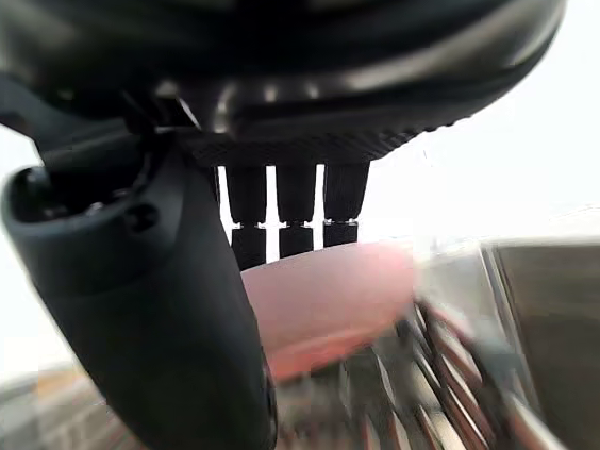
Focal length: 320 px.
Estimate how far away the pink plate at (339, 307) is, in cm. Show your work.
Real size: about 3.2 cm
Opposite edges: (322, 251), (352, 350)
Size in pixels = sqrt((352 - 322)^2 + (350 - 251)^2) = 103 px
Depth = focal length * real size / size in pixels = 320 * 3.2 / 103 = 9.9 cm
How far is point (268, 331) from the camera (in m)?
0.096
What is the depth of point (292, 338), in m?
0.096
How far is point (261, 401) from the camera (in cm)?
7.2
